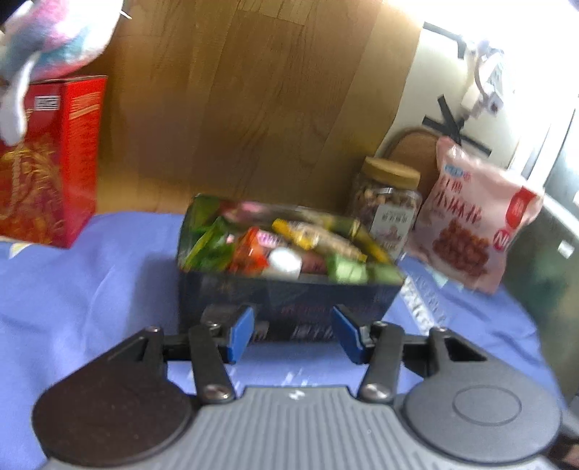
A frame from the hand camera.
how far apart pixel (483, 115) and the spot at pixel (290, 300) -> My estimate is 51.8 cm.
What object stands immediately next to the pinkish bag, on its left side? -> A jar with a lid
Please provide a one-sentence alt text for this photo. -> A black gripper faces an open container of colourful items on a blue surface, with a red box, a jar and a pinkish bag nearby.
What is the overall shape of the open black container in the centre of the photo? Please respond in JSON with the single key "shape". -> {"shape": "rectangular"}
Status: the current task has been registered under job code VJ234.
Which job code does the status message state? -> VJ234
